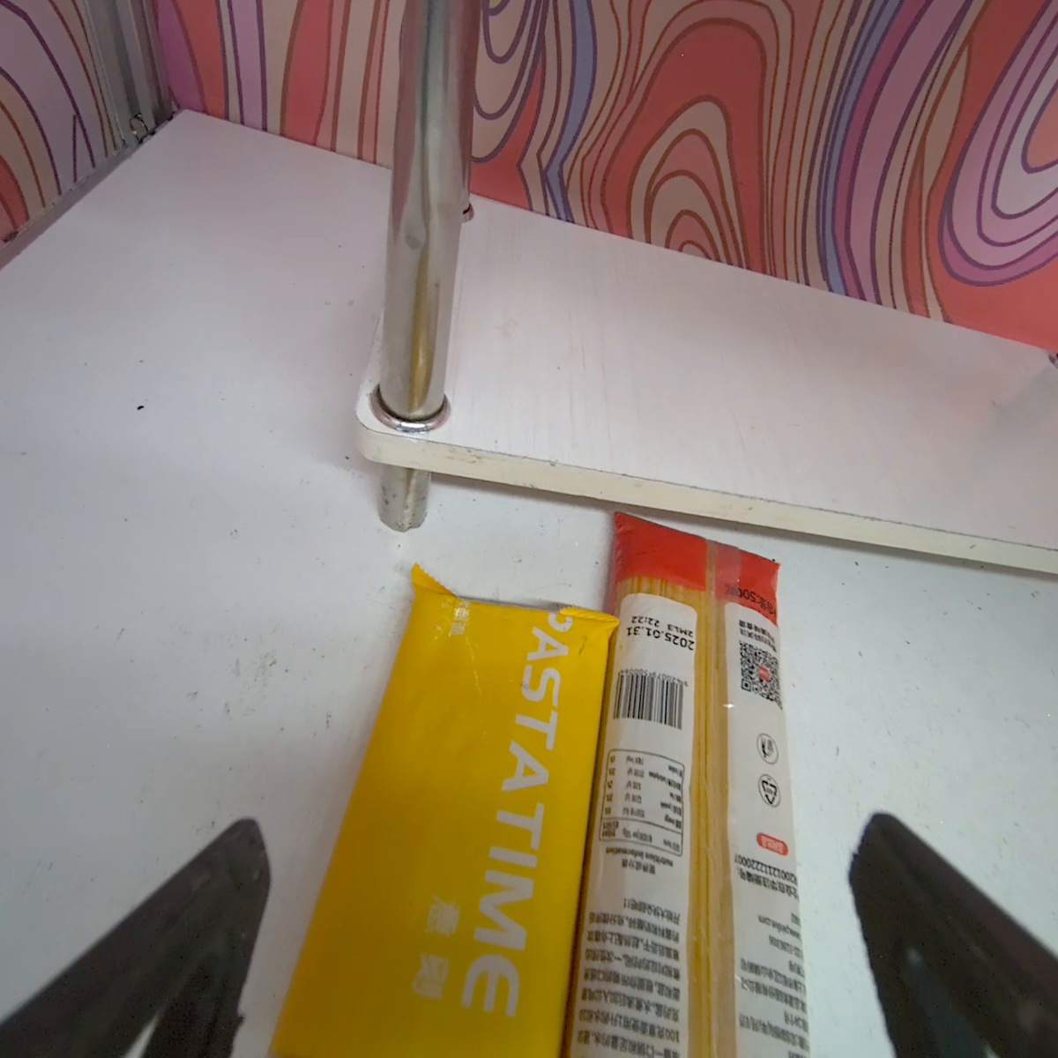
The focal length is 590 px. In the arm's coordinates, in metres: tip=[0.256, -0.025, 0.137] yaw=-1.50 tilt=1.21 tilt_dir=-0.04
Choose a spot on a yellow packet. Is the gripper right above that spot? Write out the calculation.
Yellow packet: at (435, 960)
Going straight down, the gripper lands at: (452, 961)
Error right in the image ~ -0.005 m
Error up in the image ~ 0.000 m
Image right, in the arm's axes = (cos(yaw), sin(yaw)) = (cos(-1.50), sin(-1.50)) = (0.071, -0.997)
Image up, in the arm's axes = (-sin(yaw), cos(yaw)) = (0.997, 0.071)
Move = error right * image right + error up * image up = -0.005 * (0.071, -0.997) + 0.000 * (0.997, 0.071) = (0.000, 0.005) m
New position = tip + move = (0.256, -0.025) + (0.000, 0.005) = (0.256, -0.020) m
Length of the move = sqrt(0.000**2 + 0.005**2) = 0.005 m
Lined up (within 0.02 m)? 0.005 < 0.02, so yes
